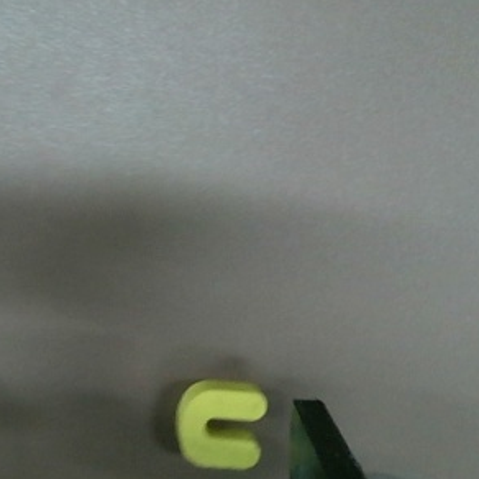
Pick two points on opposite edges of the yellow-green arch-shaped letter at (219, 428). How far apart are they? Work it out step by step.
Physical size ~ 2.5 cm
Endpoints: (217, 470), (223, 381)
Size in pixels = sqrt((223 - 217)**2 + (470 - 381)**2) = 89 px
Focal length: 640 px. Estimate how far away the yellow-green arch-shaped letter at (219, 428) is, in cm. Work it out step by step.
Distance = focal length * physical size / size in pixels = 640 * 2.5 / 89 = 18.0 cm
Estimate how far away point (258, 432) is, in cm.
19.0
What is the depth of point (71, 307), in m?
0.182
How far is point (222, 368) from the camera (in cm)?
18.7
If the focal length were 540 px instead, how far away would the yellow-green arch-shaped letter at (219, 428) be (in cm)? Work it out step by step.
Distance = focal length * physical size / size in pixels = 540 * 2.5 / 89 = 15.2 cm
